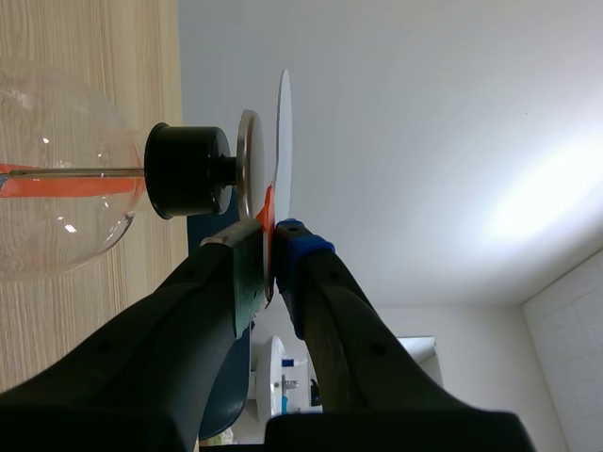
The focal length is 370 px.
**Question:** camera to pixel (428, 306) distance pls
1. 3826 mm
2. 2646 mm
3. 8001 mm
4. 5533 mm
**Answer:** 2.

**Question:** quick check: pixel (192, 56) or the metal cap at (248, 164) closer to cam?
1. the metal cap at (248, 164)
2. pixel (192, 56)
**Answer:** 1.

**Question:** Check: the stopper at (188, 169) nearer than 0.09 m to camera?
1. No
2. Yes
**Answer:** 1.

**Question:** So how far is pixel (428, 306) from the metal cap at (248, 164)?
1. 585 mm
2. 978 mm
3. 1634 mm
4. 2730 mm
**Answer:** 4.

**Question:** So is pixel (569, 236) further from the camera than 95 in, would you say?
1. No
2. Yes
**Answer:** 1.

